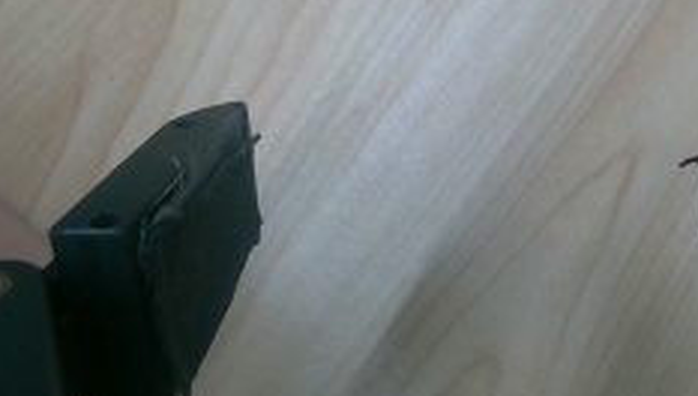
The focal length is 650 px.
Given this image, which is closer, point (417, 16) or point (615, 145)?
point (615, 145)

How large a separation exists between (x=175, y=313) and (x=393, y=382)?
5.9 centimetres

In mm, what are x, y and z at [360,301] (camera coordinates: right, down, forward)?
(3, 21, 134)

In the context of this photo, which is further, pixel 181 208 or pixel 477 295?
pixel 477 295

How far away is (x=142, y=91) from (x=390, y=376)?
9.4cm

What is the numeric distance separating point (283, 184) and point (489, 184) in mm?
46

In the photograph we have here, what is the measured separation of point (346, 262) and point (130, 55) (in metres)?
0.083

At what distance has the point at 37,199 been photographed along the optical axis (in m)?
0.169

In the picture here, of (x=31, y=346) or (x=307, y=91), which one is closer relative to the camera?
(x=31, y=346)

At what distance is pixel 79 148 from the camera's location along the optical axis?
0.170 metres

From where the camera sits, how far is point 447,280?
0.425ft

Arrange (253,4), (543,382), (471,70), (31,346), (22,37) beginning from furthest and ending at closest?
1. (22,37)
2. (253,4)
3. (471,70)
4. (543,382)
5. (31,346)

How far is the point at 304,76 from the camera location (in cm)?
15.5

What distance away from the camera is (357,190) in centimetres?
14.2

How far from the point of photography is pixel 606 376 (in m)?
0.115

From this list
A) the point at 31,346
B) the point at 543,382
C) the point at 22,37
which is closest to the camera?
the point at 31,346

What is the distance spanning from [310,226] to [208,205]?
0.054 m

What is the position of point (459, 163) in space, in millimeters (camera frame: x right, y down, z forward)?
(24, -7, 136)

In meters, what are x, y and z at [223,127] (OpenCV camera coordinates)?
(-0.018, -0.011, 0.099)

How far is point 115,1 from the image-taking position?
18.2cm

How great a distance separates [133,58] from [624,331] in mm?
134

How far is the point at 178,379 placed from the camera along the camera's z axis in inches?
3.22

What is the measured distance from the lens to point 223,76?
0.162 meters
